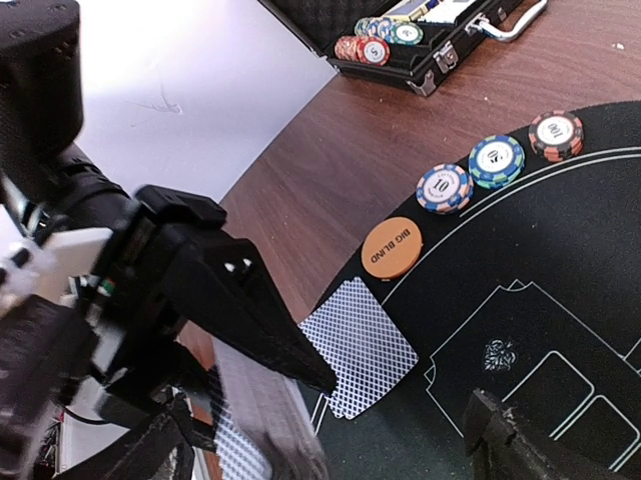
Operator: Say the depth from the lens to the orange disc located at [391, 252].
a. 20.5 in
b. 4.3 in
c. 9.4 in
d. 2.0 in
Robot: c.
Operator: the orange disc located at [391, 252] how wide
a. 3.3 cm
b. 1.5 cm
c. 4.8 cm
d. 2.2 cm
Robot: c.
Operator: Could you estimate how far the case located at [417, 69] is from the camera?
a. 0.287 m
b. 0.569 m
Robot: a.
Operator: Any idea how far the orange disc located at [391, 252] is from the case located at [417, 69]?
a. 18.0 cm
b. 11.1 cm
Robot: a.
